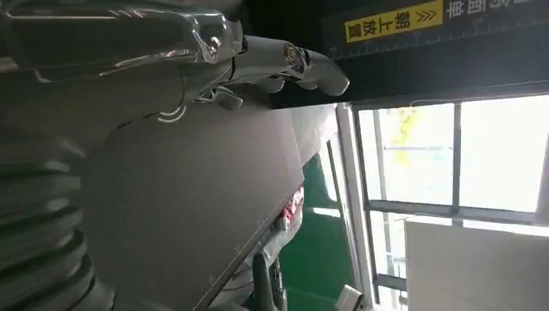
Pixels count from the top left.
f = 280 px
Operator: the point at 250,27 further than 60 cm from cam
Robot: No.
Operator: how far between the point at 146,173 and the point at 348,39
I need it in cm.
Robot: About 25.5 cm.
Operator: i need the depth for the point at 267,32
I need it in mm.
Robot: The depth is 361 mm.
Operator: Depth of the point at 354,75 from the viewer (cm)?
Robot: Close to 32.9 cm.
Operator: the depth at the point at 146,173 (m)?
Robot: I'd say 0.230 m.
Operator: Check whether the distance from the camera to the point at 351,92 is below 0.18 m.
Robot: No.
